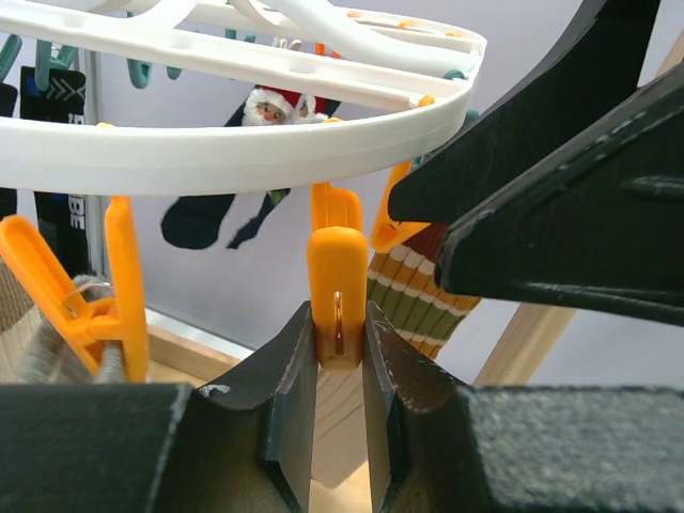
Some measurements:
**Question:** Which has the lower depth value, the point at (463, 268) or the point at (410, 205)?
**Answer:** the point at (463, 268)

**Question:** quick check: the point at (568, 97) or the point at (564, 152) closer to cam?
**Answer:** the point at (564, 152)

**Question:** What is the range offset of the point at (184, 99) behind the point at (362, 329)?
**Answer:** roughly 464 millimetres

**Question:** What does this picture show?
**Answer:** A black gripper is holding an orange clip on a white oval drying hanger, with socks hanging behind it.

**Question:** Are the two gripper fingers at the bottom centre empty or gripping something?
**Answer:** Gripping something orange

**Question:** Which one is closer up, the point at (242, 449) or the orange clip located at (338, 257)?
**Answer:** the point at (242, 449)

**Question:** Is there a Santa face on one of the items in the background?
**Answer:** Yes, there is a Santa face on a dark item.

